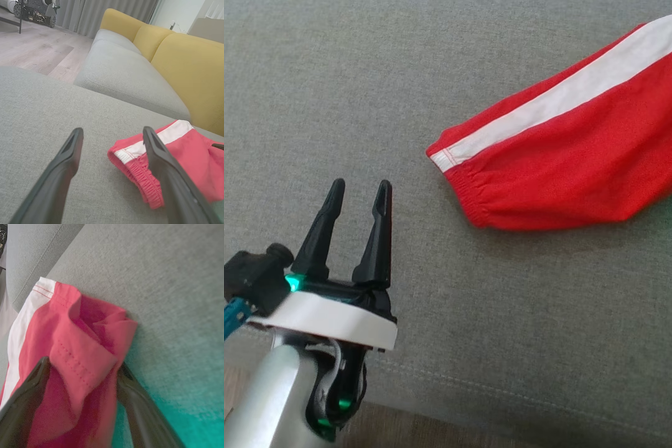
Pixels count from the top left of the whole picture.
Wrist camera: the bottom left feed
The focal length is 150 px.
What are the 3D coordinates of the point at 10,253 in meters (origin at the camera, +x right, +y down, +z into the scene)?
(-0.315, -0.263, 0.442)

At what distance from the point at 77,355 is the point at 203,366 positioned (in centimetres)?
6.0

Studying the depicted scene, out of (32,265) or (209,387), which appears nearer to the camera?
(209,387)

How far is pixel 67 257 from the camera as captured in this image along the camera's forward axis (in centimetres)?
18.9

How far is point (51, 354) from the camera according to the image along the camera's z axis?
0.097 metres

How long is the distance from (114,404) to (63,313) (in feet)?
0.258

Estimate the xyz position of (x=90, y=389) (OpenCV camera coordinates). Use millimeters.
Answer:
(-12, 30, 82)

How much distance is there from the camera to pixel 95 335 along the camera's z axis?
0.102 metres

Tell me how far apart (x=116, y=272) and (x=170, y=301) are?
1.95 inches

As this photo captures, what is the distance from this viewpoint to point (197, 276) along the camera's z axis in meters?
0.084

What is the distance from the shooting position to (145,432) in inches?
2.45

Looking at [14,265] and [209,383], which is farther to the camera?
[14,265]

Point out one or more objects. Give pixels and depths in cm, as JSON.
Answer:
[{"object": "garment", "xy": [72, 348], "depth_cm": 9.1}]

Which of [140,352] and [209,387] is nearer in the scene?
[209,387]

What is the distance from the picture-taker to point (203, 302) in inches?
3.13

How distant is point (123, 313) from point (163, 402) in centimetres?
5.5

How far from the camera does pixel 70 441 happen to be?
0.088 meters

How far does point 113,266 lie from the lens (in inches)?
4.85
